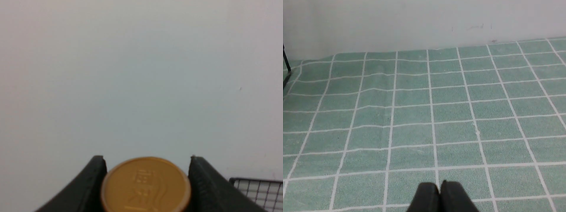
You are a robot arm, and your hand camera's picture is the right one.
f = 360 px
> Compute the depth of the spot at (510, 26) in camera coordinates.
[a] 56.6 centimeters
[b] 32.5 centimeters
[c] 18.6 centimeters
[a] 56.6 centimeters
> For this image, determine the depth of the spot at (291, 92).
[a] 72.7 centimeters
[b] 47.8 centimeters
[b] 47.8 centimeters
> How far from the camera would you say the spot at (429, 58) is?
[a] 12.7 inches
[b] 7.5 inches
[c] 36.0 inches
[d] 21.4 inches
[d] 21.4 inches
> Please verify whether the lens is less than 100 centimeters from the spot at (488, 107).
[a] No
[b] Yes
[b] Yes
